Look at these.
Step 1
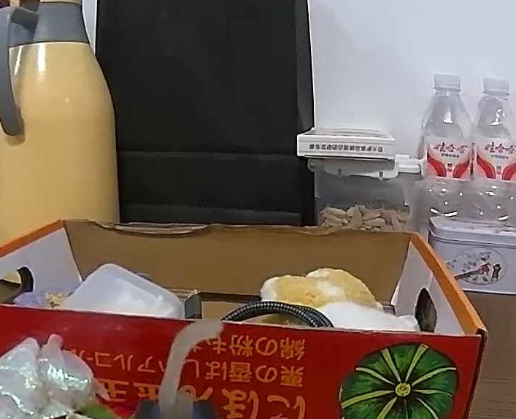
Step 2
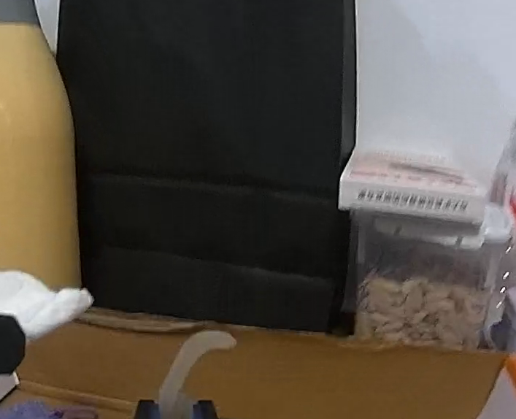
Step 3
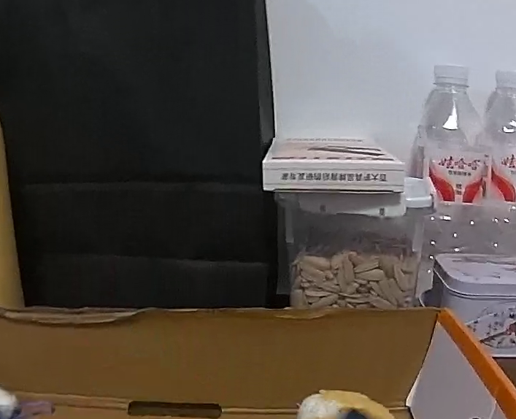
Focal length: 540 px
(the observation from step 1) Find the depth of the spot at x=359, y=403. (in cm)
24.9 cm or so.
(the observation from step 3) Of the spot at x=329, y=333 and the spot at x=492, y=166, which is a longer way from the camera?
I think the spot at x=492, y=166.
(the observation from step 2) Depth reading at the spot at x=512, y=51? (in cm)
44.3 cm or so.
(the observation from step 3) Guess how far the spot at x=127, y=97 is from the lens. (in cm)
Roughly 42.1 cm from the viewpoint.
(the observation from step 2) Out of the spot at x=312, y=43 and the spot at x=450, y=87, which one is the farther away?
The spot at x=450, y=87 is farther.
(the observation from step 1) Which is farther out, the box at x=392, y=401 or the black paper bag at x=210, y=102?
The black paper bag is more distant.
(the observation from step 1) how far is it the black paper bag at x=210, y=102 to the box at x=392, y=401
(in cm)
It comes to 42.5 cm.
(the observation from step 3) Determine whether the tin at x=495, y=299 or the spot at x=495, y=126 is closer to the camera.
The tin at x=495, y=299, by the look of it.
